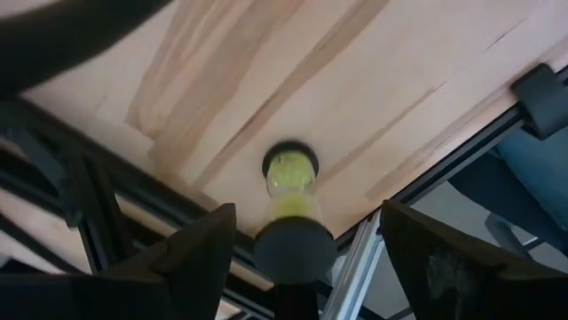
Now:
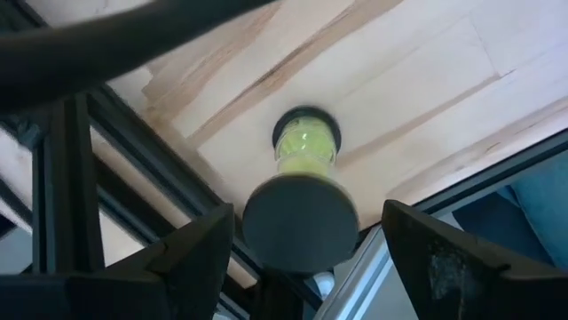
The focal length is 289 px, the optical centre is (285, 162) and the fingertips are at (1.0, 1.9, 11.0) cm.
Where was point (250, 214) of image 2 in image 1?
[258, 252]
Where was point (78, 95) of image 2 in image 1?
[100, 173]
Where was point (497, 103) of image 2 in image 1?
[437, 109]
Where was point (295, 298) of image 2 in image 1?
[310, 292]
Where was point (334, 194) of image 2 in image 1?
[316, 227]
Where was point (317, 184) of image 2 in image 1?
[302, 221]
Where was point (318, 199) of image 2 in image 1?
[303, 234]
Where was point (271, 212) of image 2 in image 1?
[272, 248]
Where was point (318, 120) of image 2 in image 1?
[295, 153]
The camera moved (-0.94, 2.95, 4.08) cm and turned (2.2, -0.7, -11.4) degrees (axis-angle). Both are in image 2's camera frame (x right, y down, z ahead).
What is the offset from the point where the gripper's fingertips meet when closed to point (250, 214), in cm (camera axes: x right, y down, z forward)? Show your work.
In image 1: (258, 252)
Lens distortion: small
Without the rotation = (258, 252) rotated by (-2.2, 0.7, 11.4) degrees = (243, 257)
Shift in y = 257 - 214 = 43 px
Pixels from centre = 257 - 162 = 95 px
Depth = (focal length × move down - pixels from centre × move ahead) / shift = (289 × 2.95 - 95 × 4.08) / 43 = (852.55 - 387.6) / 43 = 464.95 / 43 = 10.8 cm
Right of the camera = (x - centre x) × depth / focal length = (250 - 285) × 10.8 / 289 = -1.3 cm
Down from the camera = (y - centre y) × depth / focal length = (214 - 162) × 10.8 / 289 = 1.9 cm
Offset = (right, down, depth) - fingertips = (-1.3, 1.9, 10.8) - (1.0, 1.9, 11.0) = (-2.3, 0.0, -0.2) cm
Is that point where the fingertips would close? maybe
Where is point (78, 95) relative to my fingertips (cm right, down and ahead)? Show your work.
In image 1: (100, 173)
Lens distortion: small
Without the rotation = (100, 173) rotated by (-2.2, 0.7, 11.4) degrees = (105, 148)
Shift in y = 148 - 95 = 53 px
Pixels from centre = 148 - 162 = -14 px
Depth = (focal length × move down - pixels from centre × move ahead) / shift = (289 × 2.95 - (-14) × 4.08) / 53 = (852.55 - (-57.12)) / 53 = 909.67 / 53 = 17.2 cm
Right of the camera ≈ -12.5 cm
Down from the camera ≈ -4.1 cm
Offset = (right, down, depth) - fingertips = (-12.5, -4.1, 17.2) - (1.0, 1.9, 11.0) = (-13.5, -6.0, 6.2) cm
Is that point where the fingertips would close? no
